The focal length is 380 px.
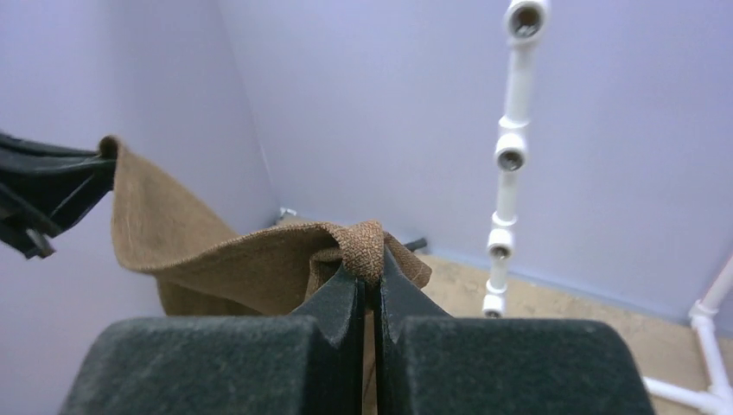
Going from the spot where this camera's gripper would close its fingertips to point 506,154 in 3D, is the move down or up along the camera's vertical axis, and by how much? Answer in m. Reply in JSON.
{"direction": "up", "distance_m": 0.084}

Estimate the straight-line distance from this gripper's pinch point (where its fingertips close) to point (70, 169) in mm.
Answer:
275

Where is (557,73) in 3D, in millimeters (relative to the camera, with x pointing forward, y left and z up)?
(600, -296, 227)

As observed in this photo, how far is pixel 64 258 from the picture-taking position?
0.656 meters

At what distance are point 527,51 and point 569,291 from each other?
60.4 cm

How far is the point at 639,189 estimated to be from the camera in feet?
2.102

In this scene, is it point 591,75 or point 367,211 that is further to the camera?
point 367,211

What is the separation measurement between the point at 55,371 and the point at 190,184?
16.91 inches

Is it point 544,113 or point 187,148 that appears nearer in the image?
point 544,113

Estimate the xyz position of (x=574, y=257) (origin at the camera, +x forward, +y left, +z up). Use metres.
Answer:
(0.778, -0.419, -0.090)

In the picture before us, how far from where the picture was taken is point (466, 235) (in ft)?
2.887

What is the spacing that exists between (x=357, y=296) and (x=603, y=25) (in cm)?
63.0

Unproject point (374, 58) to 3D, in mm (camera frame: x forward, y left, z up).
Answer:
(733, -2, 304)

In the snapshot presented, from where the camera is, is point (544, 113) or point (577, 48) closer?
point (577, 48)

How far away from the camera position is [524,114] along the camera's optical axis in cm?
42.7

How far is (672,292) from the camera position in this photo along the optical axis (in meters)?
0.721

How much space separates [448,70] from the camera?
680 millimetres

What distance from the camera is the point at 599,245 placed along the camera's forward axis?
73.6cm

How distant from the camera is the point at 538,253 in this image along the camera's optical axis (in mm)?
813

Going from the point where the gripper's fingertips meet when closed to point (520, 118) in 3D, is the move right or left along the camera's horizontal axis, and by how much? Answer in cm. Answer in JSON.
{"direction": "right", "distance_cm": 17.1}

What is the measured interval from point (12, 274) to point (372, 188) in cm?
68.7

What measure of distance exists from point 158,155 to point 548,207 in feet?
2.622

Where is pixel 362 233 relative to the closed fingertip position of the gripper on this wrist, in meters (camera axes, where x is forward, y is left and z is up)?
(-0.028, 0.002, 0.009)

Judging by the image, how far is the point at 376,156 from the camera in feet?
2.848

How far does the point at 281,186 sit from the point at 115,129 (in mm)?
465

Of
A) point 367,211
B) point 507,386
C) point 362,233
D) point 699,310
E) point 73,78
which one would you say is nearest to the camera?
point 507,386

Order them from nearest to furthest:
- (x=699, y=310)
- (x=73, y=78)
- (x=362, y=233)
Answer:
(x=362, y=233) → (x=73, y=78) → (x=699, y=310)
